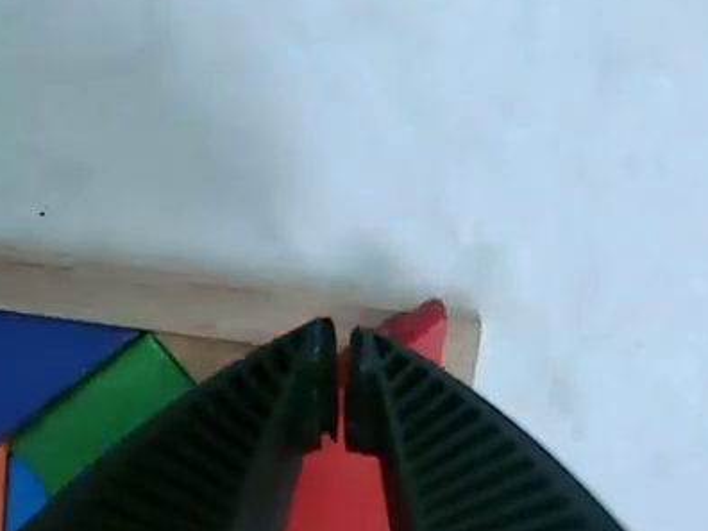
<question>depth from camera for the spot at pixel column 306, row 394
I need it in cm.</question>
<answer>12.0cm</answer>
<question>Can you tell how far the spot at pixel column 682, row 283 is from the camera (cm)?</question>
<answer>16.0cm</answer>
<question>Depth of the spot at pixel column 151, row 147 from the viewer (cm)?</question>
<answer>14.8cm</answer>
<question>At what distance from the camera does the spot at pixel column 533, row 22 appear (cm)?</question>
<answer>14.3cm</answer>
